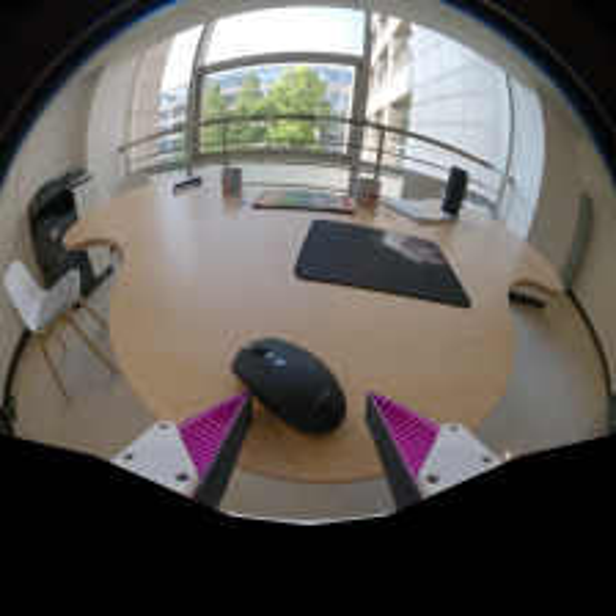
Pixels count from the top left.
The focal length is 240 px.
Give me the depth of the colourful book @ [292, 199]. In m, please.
0.65 metres.

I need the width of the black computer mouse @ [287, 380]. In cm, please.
6 centimetres.

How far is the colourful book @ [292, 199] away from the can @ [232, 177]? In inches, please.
9 inches.

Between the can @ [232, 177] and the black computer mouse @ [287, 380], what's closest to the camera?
The black computer mouse.

